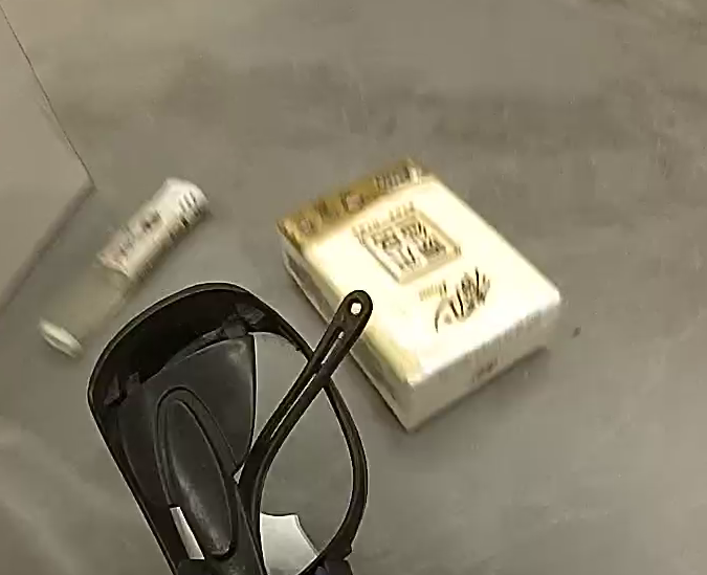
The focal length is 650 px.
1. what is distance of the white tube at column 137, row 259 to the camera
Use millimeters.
Around 236 millimeters
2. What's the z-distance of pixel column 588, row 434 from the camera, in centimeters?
Around 17.7 centimeters
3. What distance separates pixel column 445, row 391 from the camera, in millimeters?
Around 177 millimeters
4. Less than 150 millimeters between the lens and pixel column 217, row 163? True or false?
False
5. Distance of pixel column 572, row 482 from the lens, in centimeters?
Around 16.8 centimeters
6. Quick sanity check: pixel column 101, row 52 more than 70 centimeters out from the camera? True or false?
False
